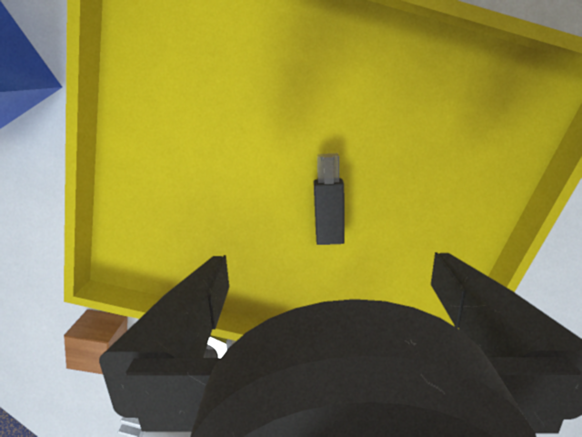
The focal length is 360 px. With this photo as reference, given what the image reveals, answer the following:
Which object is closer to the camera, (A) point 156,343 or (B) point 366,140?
(A) point 156,343

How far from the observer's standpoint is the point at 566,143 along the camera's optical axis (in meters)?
0.19

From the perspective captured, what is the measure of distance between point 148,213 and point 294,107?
108 millimetres

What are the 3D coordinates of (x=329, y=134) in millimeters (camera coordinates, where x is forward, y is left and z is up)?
(200, -21, 46)

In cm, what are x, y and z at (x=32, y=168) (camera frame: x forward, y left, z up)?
(21.7, 15.4, 3.0)

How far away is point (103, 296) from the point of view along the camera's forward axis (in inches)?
9.08

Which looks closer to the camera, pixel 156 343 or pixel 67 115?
pixel 156 343

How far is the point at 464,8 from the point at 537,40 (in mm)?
37

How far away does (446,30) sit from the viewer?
0.18m

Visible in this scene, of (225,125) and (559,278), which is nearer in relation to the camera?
(225,125)

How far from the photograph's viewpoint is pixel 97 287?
23.7cm

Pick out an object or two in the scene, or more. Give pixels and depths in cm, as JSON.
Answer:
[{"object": "block", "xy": [92, 339], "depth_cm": 23.0}, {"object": "plug", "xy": [329, 201], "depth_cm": 20.1}, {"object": "tray", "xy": [251, 126], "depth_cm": 20.0}]

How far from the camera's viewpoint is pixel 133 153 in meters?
0.21

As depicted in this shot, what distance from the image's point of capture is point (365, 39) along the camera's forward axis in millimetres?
181

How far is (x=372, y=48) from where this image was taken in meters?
0.18

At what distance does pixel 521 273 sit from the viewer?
20.7cm

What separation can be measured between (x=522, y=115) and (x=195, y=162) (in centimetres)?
18.0

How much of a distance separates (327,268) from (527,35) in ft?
0.51
